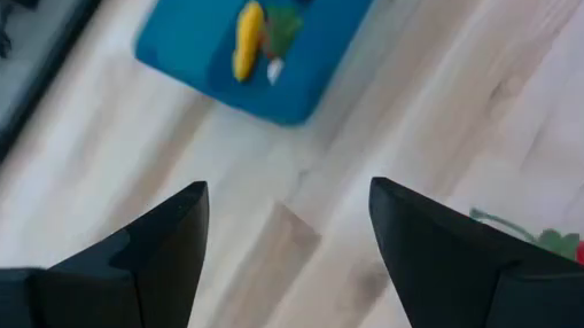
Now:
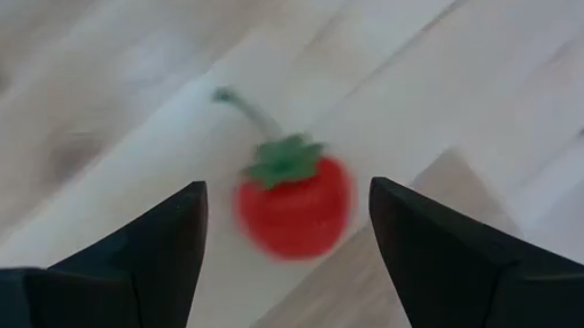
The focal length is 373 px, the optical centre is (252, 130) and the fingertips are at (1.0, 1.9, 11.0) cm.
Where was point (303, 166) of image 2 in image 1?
[570, 252]
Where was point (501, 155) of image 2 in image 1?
out of view
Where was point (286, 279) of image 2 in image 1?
out of view
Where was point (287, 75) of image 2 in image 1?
[517, 185]
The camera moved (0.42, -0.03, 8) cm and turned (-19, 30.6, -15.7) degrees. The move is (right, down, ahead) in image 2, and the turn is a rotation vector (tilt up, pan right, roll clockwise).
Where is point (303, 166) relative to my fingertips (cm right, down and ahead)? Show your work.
In image 1: (570, 252)
Lens distortion: small, but there's too little parallax to triangulate reliably
Depth ≈ 11.7 cm
Right of the camera = (x - centre x) · depth / focal length = (303 - 252) · 11.7 / 373 = 1.6 cm
Down from the camera = (y - centre y) · depth / focal length = (166 - 130) · 11.7 / 373 = 1.1 cm
From the fingertips = (right, down, depth) - fingertips = (1.6, 1.1, 11.7) - (1.0, 1.9, 11.0) = (0.6, -0.8, 0.7) cm
Would closing now pinch that exact spot? maybe
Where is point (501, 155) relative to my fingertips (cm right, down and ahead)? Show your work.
In image 1: out of view, so can't triangulate
Depth ≈ 15.1 cm
Right of the camera = (x - centre x) · depth / focal length = (501 - 252) · 15.1 / 373 = 10.1 cm
Down from the camera = (y - centre y) · depth / focal length = (155 - 130) · 15.1 / 373 = 1.0 cm
From the fingertips = (right, down, depth) - fingertips = (10.1, 1.0, 15.1) - (1.0, 1.9, 11.0) = (9.1, -0.9, 4.1) cm
Would closing now pinch that exact spot? no
